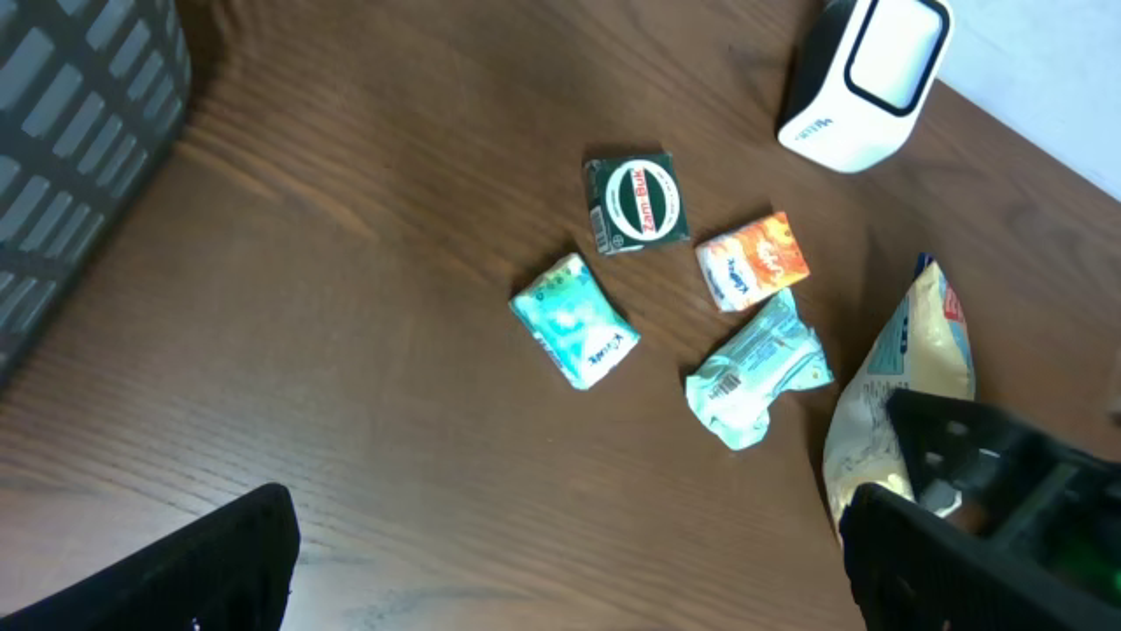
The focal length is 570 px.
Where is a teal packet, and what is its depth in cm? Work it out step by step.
Location: (570, 318)
Opposite edges: (540, 275), (612, 368)
Size in the image = √((612 − 540)² + (368 − 275)²) = 118 px
Real size ≈ 7.6 cm
Depth = focal length × real size / size in the image = 570 × 7.6 / 118 = 36.7 cm
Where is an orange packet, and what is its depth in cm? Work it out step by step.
Location: (754, 263)
Opposite edges: (738, 230), (766, 296)
Size in the image = √((766 − 738)² + (296 − 230)²) = 72 px
Real size ≈ 5.2 cm
Depth = focal length × real size / size in the image = 570 × 5.2 / 72 = 41.2 cm
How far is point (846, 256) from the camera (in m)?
0.484
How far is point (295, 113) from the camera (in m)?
0.341
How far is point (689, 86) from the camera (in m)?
0.441
